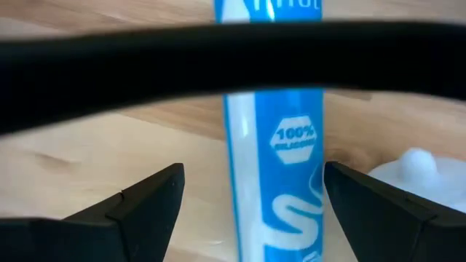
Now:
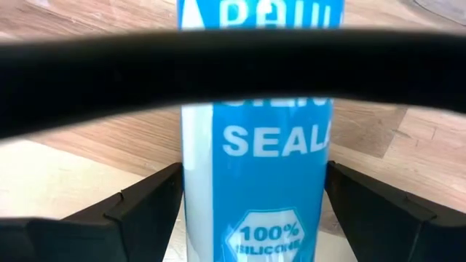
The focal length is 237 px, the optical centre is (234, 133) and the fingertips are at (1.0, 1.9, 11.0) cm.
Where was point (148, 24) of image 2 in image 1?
[185, 19]
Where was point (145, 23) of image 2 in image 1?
[182, 19]
